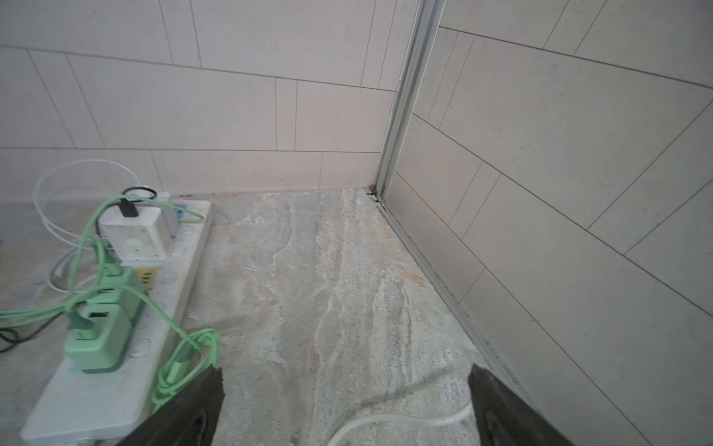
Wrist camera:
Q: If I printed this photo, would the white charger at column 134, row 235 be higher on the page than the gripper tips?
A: yes
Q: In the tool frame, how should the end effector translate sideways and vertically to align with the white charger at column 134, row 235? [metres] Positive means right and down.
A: -0.242, 0.039
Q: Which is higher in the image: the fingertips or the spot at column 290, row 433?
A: the fingertips
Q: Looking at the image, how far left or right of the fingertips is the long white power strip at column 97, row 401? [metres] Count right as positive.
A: -0.211
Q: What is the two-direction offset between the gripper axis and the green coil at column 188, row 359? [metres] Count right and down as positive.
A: -0.153, 0.125
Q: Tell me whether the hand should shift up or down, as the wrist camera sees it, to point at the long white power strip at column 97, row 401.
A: down
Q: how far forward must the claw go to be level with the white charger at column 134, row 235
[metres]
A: 0.206
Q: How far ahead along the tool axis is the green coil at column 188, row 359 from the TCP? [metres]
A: 0.115
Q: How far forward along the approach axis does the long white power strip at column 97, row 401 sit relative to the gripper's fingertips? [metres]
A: 0.074
